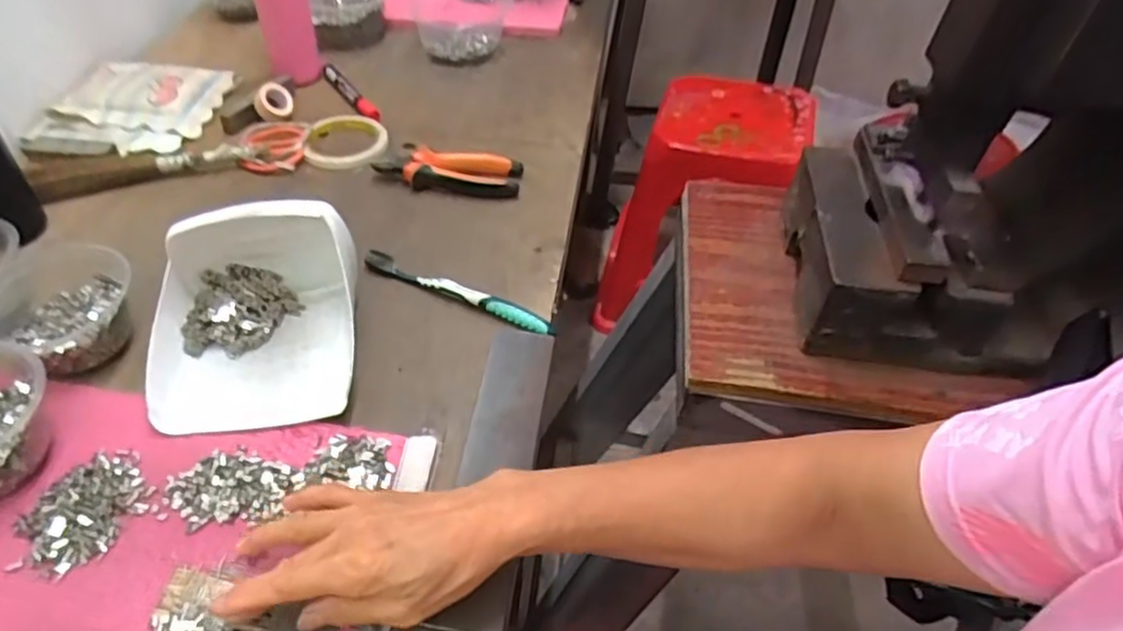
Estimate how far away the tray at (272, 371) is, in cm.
52.9
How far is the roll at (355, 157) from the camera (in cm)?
77.0
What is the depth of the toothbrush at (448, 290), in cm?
59.7
